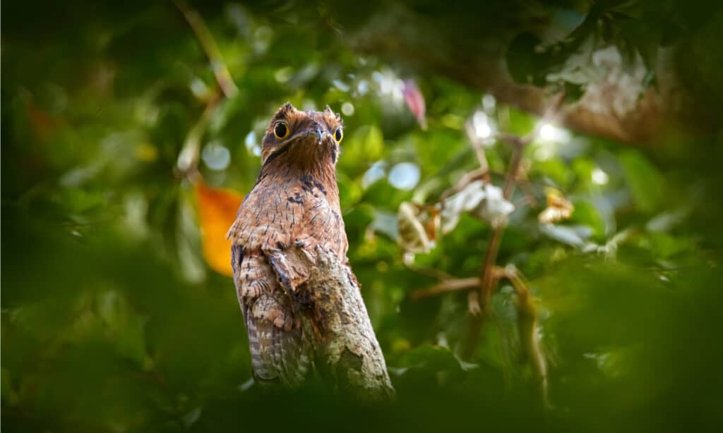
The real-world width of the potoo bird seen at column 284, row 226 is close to 11 cm.
